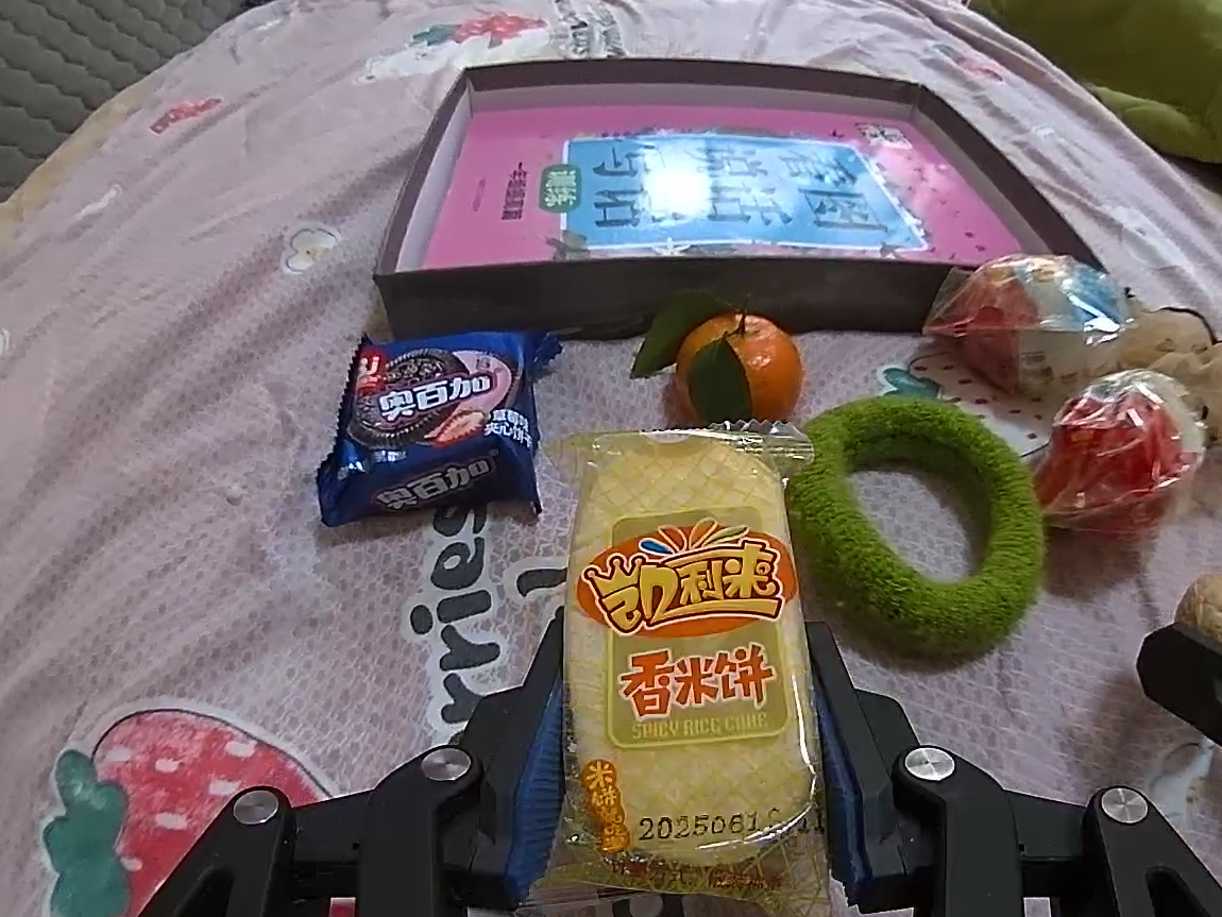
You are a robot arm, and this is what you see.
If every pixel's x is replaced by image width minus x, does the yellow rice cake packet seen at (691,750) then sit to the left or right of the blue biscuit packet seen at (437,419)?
Left.

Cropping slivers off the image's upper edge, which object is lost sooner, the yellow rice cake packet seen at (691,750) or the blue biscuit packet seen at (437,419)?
The blue biscuit packet.

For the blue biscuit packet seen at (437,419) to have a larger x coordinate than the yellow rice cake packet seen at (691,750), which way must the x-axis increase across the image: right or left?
Left.

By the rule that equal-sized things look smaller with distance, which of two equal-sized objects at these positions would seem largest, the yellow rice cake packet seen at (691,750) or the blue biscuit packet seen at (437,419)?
The yellow rice cake packet.

